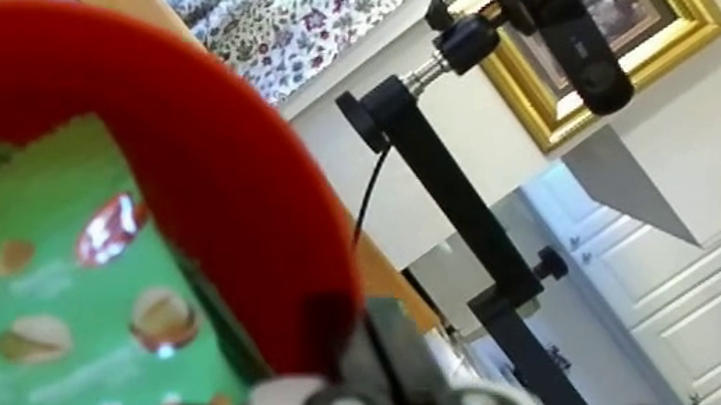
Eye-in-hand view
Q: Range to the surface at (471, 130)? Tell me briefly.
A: 6.4 feet from the camera.
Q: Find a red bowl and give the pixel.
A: (242, 139)
